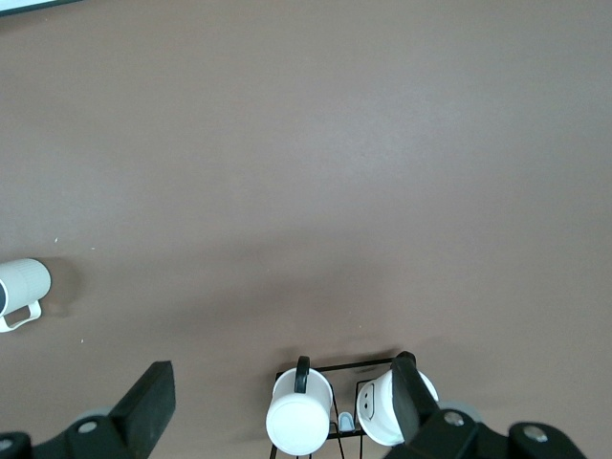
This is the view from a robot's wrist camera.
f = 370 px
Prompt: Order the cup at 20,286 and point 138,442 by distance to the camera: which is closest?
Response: Point 138,442 is nearer the lens.

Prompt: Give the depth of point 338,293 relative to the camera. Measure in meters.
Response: The depth is 0.618 m.

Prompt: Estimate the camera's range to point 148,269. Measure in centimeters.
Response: I'd estimate 62.8 cm.

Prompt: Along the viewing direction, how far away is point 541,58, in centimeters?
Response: Maybe 55.4 cm.

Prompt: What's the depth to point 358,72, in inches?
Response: Around 22.4 in.

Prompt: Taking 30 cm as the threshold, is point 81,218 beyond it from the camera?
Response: yes

